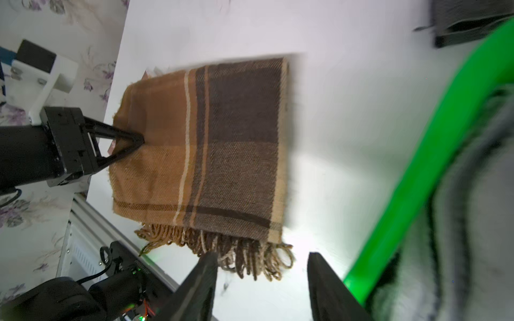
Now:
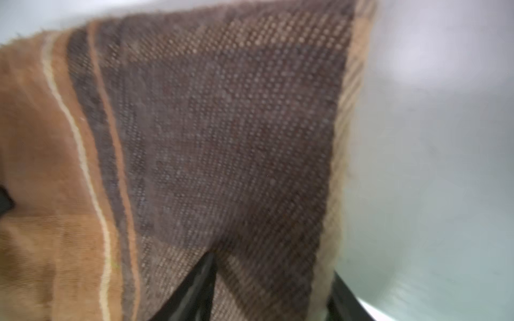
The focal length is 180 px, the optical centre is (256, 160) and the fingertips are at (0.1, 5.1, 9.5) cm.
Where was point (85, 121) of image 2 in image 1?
[196, 98]
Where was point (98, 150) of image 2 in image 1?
[198, 109]
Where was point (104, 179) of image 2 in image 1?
[197, 122]
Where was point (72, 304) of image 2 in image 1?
[164, 191]
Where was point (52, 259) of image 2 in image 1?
[157, 168]
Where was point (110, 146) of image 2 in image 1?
[204, 107]
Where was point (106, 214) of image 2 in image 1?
[192, 141]
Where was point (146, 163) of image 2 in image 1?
[219, 110]
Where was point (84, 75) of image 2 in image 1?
[200, 81]
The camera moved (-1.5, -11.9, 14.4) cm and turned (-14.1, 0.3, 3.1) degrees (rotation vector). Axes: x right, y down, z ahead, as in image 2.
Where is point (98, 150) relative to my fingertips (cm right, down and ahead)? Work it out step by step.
In image 1: (198, 109)
Lens distortion: small, but non-square pixels can throw off triangulation
Depth ≈ 9.7 cm
Right of the camera = (x − centre x) × depth / focal length = (98 − 256) × 9.7 / 180 = -8.5 cm
Down from the camera = (y − centre y) × depth / focal length = (150 − 160) × 9.7 / 180 = -0.5 cm
Offset = (right, down, depth) − fingertips = (-8.5, -0.5, 9.7) − (0.1, 5.1, 9.5) = (-8.6, -5.6, 0.2) cm
Between the fingers? no
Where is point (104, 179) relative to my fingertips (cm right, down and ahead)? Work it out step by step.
In image 1: (197, 122)
Lens distortion: small, but non-square pixels can throw off triangulation
Depth ≈ 10.2 cm
Right of the camera = (x − centre x) × depth / focal length = (104 − 256) × 10.2 / 180 = -8.6 cm
Down from the camera = (y − centre y) × depth / focal length = (179 − 160) × 10.2 / 180 = 1.1 cm
Offset = (right, down, depth) − fingertips = (-8.6, 1.1, 10.2) − (0.1, 5.1, 9.5) = (-8.7, -4.0, 0.7) cm
Between the fingers? no
